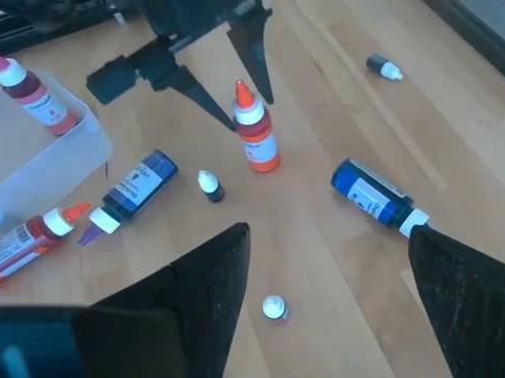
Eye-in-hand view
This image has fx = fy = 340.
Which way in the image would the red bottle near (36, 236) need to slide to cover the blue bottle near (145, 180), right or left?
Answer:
right
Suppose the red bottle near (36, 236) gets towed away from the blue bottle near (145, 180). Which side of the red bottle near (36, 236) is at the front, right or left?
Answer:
left
